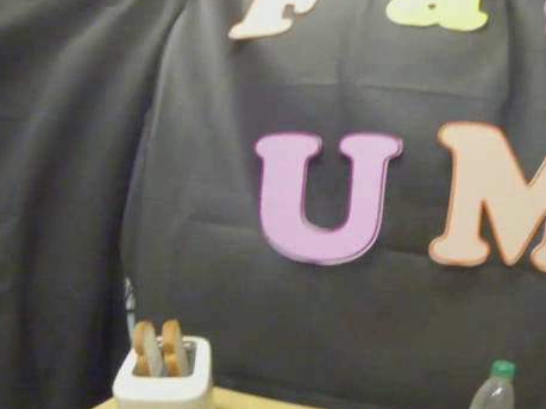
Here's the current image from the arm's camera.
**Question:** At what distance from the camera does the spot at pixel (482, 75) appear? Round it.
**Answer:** Its depth is about 27 inches.

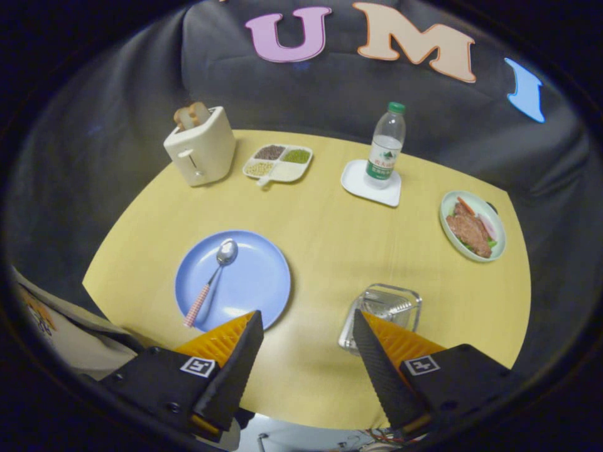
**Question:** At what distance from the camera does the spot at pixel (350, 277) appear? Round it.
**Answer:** Its depth is about 13 inches.

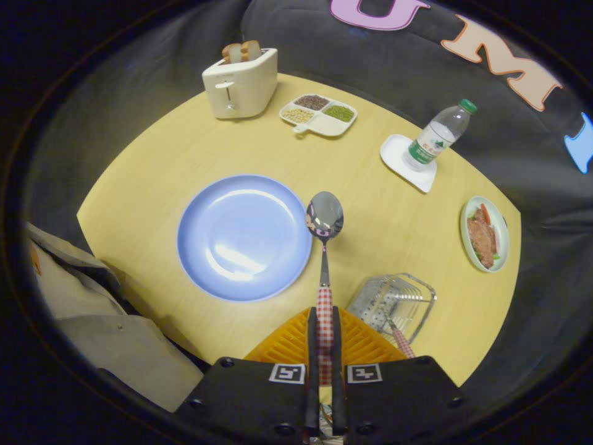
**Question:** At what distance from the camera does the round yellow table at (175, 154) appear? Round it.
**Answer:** Its depth is about 15 inches.

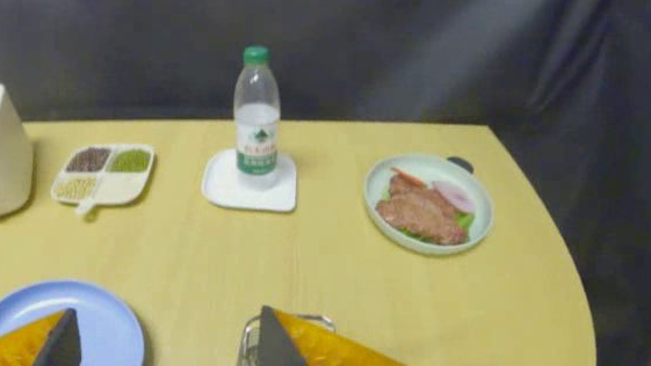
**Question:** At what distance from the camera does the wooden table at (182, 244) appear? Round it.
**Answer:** Its depth is about 18 inches.

